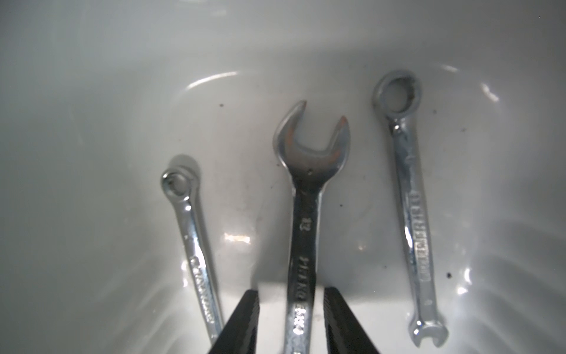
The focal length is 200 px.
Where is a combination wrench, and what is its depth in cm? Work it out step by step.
Pixel: (413, 220)
Opposite edges: (394, 71), (423, 339)
Apparent size = sqrt((423 - 394)^2 + (339 - 71)^2) = 270 px
Physical size: about 12.0 cm
Distance from the camera = focal length * physical size / apparent size = 200 * 12.0 / 270 = 8.9 cm
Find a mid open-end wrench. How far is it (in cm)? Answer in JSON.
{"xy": [306, 190], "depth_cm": 7.8}
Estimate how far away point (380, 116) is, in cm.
7.2
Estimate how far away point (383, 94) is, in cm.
6.9
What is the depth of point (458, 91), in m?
0.068
